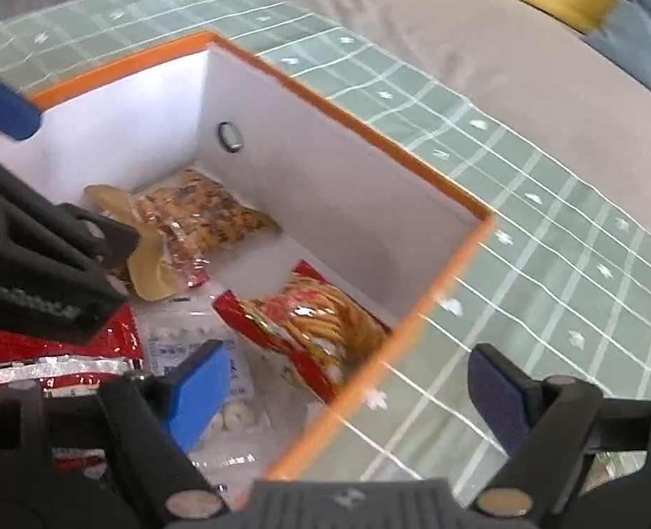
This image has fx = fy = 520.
If I drew a straight line from the surface at <466, 210> to the surface at <225, 447>, how long would it be in inches? Use a full sentence.

The Euclidean distance from the surface at <466, 210> to the surface at <225, 447> measures 6.8 inches.

How far back from the lens is the surface at <225, 447> in inches? Use a full sentence.

The depth of the surface at <225, 447> is 10.3 inches.

Quick one: how much further out is the surface at <563, 140> than the surface at <649, 261> in inches? Use a full sentence.

Seen from the camera, the surface at <563, 140> lies further off than the surface at <649, 261> by about 3.5 inches.

please estimate depth for the surface at <629, 44>
Answer in inches. Use a full sentence.

The scene depth at the surface at <629, 44> is 28.6 inches.

Is the surface at <401, 448> less than 20 inches away from where the picture was taken?

yes

Distance of the surface at <563, 140> relative to the surface at <649, 261> in inches? Use a full sentence.

A straight line from the surface at <649, 261> to the surface at <563, 140> would be 6.8 inches long.

I need the actual distance from the surface at <629, 44> to the surface at <398, 431>, not the on-screen one. Answer in inches. Use a full sentence.

Measured point to point, the surface at <629, 44> and the surface at <398, 431> are 31.0 inches apart.

Where along the depth axis is the surface at <398, 431>, counting from the camera in inches? Use a full sentence.

From the lens, the surface at <398, 431> is about 11.5 inches away.

